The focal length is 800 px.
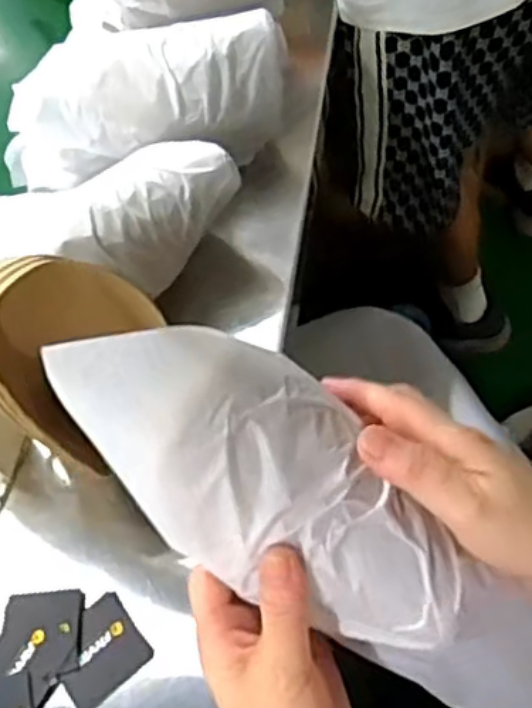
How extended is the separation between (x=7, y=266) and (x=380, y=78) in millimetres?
554

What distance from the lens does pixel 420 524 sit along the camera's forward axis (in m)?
0.368

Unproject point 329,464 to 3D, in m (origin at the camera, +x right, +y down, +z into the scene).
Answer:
(0.030, 0.049, 0.363)

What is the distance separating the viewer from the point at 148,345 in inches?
13.23

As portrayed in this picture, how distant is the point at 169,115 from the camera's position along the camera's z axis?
64.5 centimetres

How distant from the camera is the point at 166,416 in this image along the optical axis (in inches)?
13.49

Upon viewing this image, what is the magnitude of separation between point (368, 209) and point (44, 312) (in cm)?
62.0

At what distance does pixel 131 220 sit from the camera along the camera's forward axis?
0.577 m

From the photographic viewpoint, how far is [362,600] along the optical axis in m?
0.366

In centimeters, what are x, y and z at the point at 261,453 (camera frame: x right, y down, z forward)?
(-0.1, 4.2, 35.3)

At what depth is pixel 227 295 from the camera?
68.7cm

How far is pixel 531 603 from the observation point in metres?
0.377

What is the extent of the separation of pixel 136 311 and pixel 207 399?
0.206 m

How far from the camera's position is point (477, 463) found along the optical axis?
350 mm

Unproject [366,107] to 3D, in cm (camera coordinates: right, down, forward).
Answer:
(11.9, -29.0, 91.1)

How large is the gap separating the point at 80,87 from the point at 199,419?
0.394 meters
